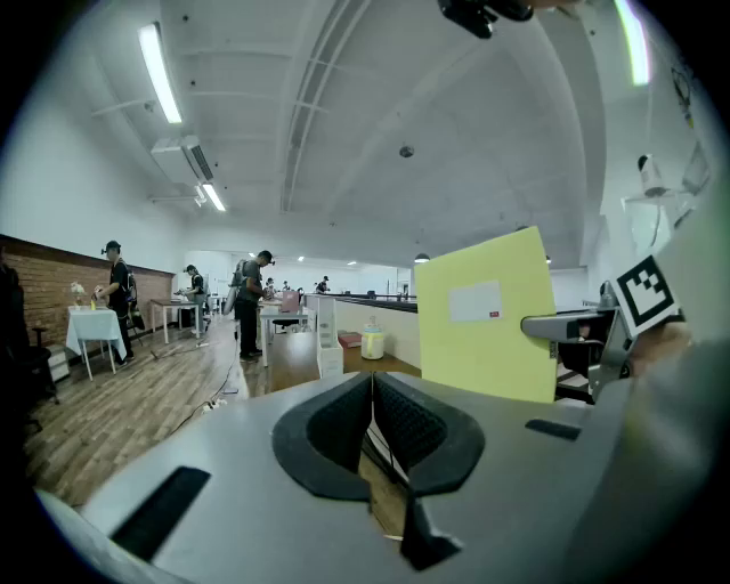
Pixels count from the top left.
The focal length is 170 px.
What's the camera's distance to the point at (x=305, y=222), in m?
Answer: roughly 4.98 m
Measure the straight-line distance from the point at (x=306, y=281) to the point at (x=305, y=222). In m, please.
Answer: roughly 1.93 m
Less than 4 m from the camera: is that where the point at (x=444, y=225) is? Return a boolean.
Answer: false
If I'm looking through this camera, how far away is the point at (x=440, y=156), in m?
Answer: roughly 2.61 m
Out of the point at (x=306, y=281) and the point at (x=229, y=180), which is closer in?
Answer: the point at (x=229, y=180)
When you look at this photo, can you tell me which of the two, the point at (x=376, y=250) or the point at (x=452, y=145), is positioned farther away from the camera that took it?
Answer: the point at (x=376, y=250)
